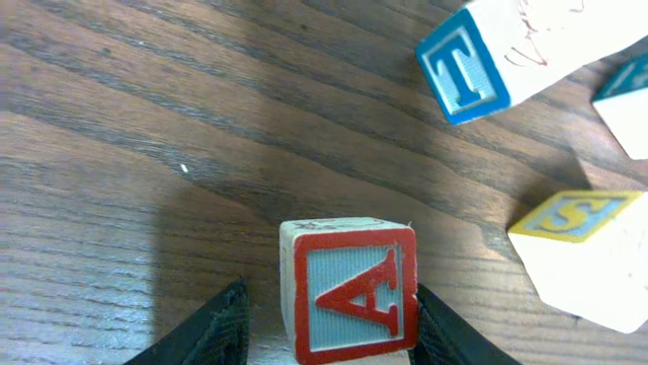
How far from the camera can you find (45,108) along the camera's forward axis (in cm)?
8.7

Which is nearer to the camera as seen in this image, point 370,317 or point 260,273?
point 370,317

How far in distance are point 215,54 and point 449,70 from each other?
0.237ft

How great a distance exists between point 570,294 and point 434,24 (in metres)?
0.10

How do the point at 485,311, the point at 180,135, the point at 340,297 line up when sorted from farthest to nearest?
1. the point at 485,311
2. the point at 180,135
3. the point at 340,297

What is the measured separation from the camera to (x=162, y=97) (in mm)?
94

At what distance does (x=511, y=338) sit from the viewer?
0.394ft

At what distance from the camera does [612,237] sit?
94 mm

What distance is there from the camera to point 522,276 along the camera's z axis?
122mm

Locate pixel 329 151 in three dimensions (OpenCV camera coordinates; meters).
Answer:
(0.001, -0.010, 0.106)

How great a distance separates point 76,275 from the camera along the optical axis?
3.47 inches

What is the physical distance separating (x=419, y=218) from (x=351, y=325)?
0.05 m

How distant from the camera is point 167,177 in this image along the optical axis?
9.4cm

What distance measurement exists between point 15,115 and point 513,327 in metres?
0.17

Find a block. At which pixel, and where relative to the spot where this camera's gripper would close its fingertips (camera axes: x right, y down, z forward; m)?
(353, 294), offset (0.007, -0.009, -0.021)

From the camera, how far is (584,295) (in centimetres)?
10.2

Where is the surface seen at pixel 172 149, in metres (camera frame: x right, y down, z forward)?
(-0.045, -0.010, 0.095)

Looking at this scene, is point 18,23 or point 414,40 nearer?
point 18,23
